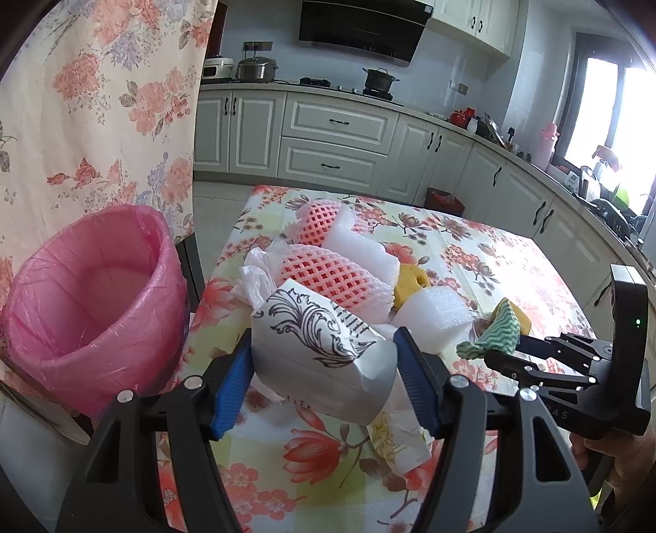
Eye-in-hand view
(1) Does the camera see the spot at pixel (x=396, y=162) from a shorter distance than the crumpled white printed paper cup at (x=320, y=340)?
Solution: no
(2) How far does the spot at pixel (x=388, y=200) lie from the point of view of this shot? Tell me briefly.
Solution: 1791 mm, roughly.
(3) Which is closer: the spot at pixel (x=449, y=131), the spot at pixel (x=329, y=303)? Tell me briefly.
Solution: Should be the spot at pixel (x=329, y=303).
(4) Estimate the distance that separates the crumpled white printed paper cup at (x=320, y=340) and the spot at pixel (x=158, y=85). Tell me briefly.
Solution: 556 mm
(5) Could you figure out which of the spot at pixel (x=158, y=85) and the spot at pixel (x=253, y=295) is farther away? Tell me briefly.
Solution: The spot at pixel (x=158, y=85) is more distant.
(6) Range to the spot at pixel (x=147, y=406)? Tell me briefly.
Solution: Around 61 mm.
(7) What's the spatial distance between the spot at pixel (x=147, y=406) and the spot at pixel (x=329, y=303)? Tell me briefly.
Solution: Close to 89 mm.
